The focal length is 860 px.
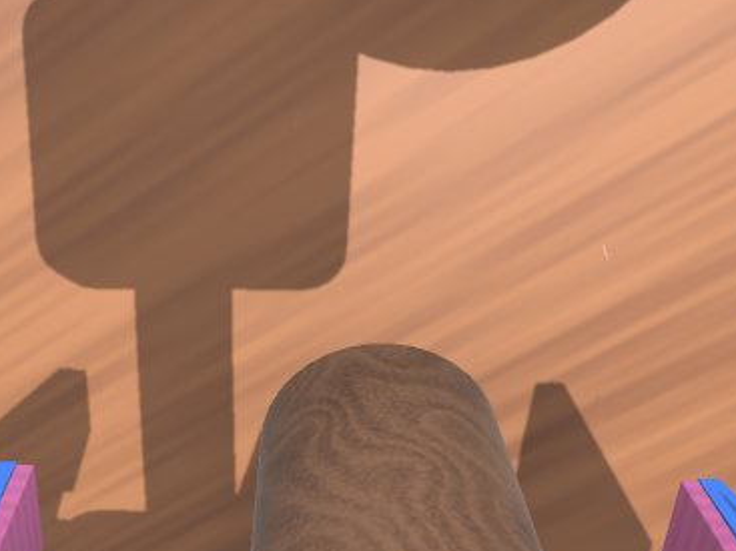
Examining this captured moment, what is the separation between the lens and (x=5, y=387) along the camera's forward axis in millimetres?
158

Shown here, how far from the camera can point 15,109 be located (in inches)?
5.34

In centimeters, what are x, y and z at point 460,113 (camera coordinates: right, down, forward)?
(1.5, -2.7, 14.1)

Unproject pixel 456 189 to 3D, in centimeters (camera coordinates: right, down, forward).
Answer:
(1.5, -1.5, 14.7)

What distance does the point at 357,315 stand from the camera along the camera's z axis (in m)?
0.156

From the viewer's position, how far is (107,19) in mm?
131

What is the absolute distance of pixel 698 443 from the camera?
17.2 centimetres

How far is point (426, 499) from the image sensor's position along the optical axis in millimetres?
119

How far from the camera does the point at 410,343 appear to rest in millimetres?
159

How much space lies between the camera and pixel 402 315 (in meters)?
0.156

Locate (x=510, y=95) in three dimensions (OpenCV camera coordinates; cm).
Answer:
(2.3, -2.9, 14.1)

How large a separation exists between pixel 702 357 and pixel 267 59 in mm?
95

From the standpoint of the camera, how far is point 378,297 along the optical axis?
6.08 inches
